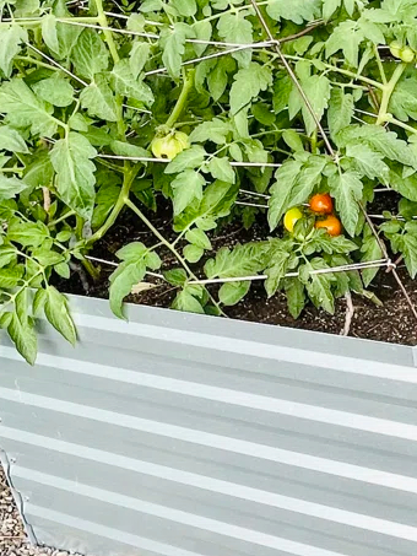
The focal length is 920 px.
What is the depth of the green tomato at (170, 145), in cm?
127.3
